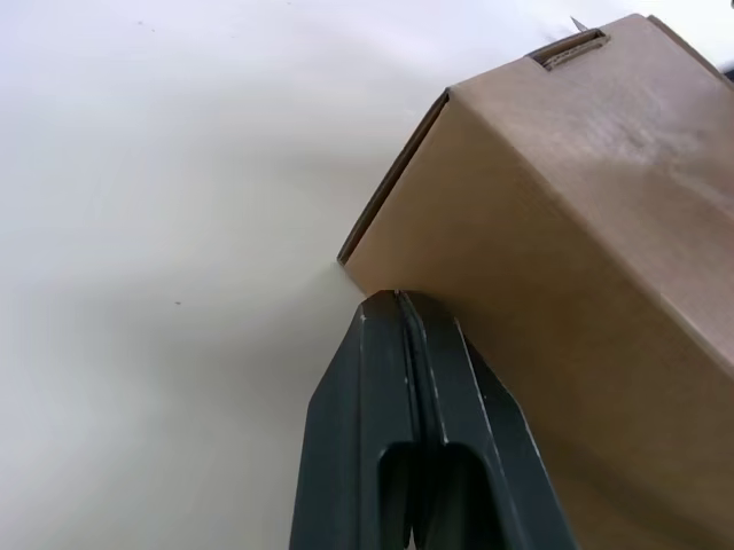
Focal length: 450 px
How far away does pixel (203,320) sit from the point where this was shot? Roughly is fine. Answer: Its depth is about 10cm.
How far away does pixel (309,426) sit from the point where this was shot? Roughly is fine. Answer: Its depth is about 6cm.
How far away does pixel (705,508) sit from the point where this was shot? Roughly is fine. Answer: Its depth is about 7cm.
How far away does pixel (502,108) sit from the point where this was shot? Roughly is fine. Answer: Its depth is about 8cm.
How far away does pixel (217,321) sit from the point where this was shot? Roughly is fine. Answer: Its depth is about 10cm.
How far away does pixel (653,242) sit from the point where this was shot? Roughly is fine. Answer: Its depth is about 7cm.
